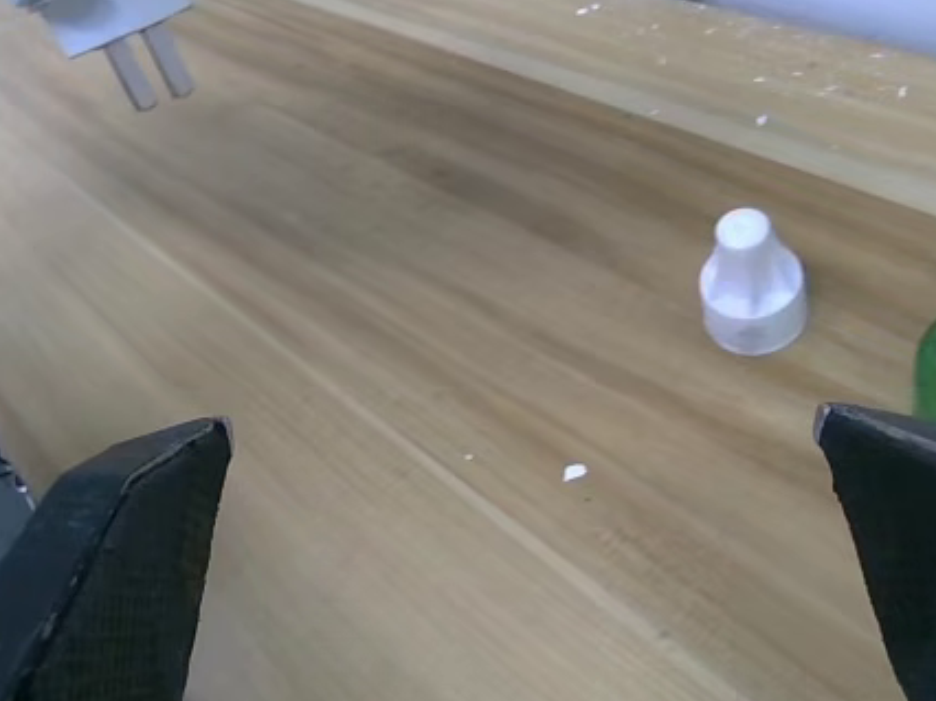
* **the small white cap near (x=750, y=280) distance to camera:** 22 cm.
